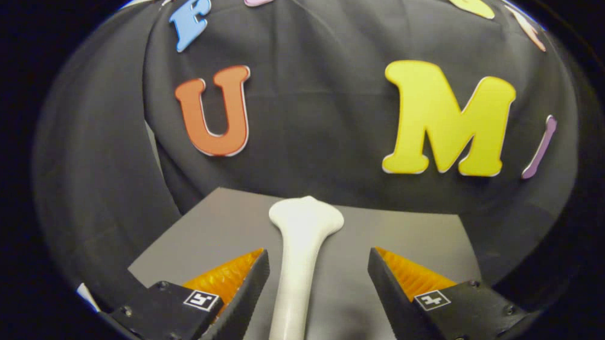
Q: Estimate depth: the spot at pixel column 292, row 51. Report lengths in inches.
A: Around 14.3 inches
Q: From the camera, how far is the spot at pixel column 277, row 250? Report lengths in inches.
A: Around 8.6 inches
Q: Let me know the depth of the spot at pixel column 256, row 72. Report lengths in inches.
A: Around 16.1 inches
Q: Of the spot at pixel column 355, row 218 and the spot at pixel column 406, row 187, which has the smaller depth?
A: The spot at pixel column 355, row 218
